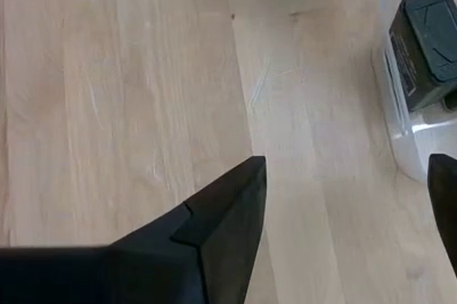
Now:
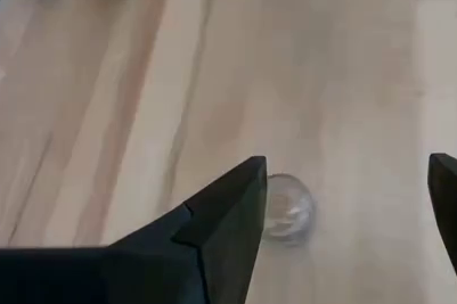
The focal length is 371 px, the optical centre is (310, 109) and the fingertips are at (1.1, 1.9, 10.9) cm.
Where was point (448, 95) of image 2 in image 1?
[257, 10]
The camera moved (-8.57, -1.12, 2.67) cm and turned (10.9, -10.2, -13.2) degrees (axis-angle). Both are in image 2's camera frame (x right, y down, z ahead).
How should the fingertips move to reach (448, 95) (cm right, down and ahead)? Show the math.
Match in image 1: (257, 10)
Lens distortion: small
Without the rotation = (257, 10) rotated by (-10.9, 10.2, 13.2) degrees = (339, 81)
Parallax in x = 339 - 448 = -109 px
Pixels from centre = 339 - 310 = 29 px
Depth = (focal length * move right - pixels from centre * move ahead) / parallax = (371 * (-8.57) - 29 * 2.67) / (-109) = (-3179.47 - 77.43) / (-109) = -3256.9 / (-109) = 29.9 cm
Right of the camera = (x - centre x) * depth / focal length = (448 - 310) * 29.9 / 371 = 11.1 cm
Down from the camera = (y - centre y) * depth / focal length = (95 - 109) * 29.9 / 371 = -1.1 cm
From the fingertips = (right, down, depth) - fingertips = (11.1, -1.1, 29.9) - (1.1, 1.9, 10.9) = (10.0, -3.0, 19.0) cm
Between the fingers? no
